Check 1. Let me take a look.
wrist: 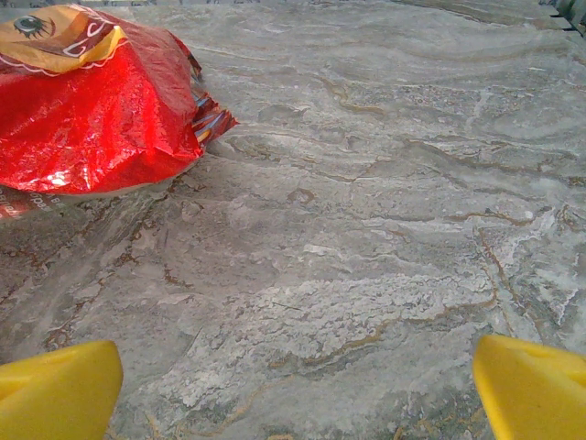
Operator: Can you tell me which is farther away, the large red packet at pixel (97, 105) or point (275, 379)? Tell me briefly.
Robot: point (275, 379)
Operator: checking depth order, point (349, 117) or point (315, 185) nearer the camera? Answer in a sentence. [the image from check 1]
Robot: Point (315, 185) is closer to the camera.
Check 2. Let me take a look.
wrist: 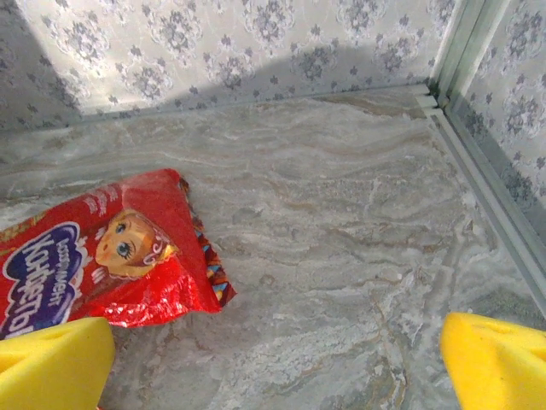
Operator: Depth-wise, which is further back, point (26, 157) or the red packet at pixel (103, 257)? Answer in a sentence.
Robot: The more distant is point (26, 157).
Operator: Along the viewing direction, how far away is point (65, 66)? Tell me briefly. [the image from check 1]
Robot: Around 0.119 meters.
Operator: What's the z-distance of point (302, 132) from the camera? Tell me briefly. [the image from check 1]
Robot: Maybe 0.238 meters.
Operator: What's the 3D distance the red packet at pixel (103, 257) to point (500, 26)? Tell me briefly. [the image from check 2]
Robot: Estimated: 0.494 meters.
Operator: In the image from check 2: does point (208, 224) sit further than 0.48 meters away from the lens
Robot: Nope
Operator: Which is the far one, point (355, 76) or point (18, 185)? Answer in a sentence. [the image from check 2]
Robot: That's point (355, 76).
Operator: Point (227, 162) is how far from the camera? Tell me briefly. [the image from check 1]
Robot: Roughly 0.222 meters from the viewpoint.
